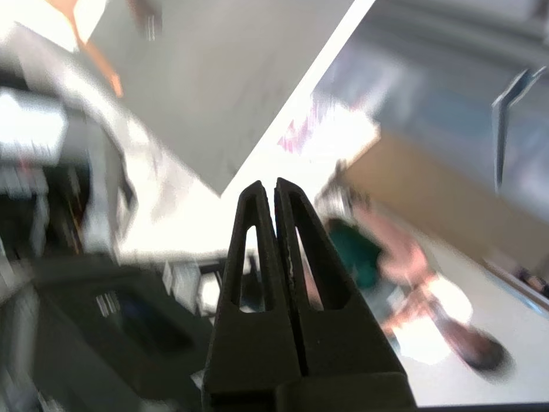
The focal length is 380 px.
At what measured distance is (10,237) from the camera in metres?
0.771

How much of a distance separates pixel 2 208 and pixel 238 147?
2.304 ft

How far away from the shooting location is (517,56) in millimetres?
537

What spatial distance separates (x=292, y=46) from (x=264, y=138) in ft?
0.216

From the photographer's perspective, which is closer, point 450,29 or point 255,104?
point 255,104

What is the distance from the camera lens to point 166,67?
0.327 m

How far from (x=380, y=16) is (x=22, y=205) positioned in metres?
0.783

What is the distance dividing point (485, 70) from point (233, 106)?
445 mm

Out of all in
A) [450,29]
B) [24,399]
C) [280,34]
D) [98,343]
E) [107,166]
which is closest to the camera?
[280,34]

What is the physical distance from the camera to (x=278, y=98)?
267mm

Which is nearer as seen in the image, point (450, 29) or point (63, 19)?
point (63, 19)

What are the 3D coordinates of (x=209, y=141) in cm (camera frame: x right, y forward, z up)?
(-5.1, 29.2, 5.0)

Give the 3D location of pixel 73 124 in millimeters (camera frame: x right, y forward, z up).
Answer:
(-380, 687, 154)

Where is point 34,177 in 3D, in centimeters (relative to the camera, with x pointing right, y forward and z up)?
(-47.0, 70.1, 5.6)

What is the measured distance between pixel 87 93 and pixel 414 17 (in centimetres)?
76.2

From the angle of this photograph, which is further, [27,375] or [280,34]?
[27,375]

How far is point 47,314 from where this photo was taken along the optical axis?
0.423m

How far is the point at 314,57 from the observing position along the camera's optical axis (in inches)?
10.16

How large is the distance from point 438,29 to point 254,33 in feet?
1.419

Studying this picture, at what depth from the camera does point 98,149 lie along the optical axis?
0.756 meters

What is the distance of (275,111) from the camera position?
0.874ft

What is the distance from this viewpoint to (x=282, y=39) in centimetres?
27.2

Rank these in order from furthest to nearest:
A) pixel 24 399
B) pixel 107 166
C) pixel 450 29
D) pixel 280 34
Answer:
pixel 107 166 > pixel 450 29 > pixel 24 399 > pixel 280 34
